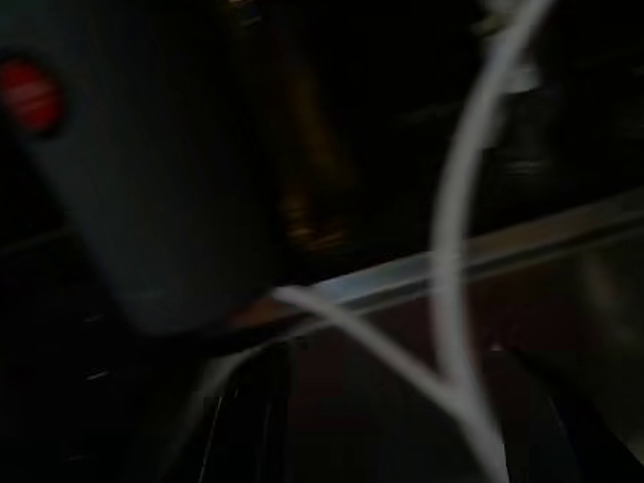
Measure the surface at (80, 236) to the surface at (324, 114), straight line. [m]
Around 0.175 meters, point to point.
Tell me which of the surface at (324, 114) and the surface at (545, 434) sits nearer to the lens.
The surface at (545, 434) is in front.
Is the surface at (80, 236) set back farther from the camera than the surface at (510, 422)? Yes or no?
yes
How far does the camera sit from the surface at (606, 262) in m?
About 0.370 meters from the camera.
